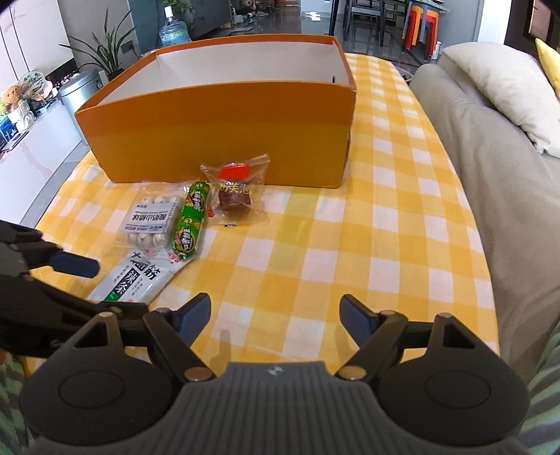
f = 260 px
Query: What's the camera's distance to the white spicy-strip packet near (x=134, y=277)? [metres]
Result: about 0.206 m
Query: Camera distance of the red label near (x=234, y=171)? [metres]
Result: about 0.230 m
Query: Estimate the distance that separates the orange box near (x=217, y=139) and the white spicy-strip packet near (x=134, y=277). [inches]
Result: about 5.7 in
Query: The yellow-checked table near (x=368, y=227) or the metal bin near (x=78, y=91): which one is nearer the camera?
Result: the yellow-checked table
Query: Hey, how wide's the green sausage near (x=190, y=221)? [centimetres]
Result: about 2.3 cm
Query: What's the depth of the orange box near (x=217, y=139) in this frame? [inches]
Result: about 9.0 in
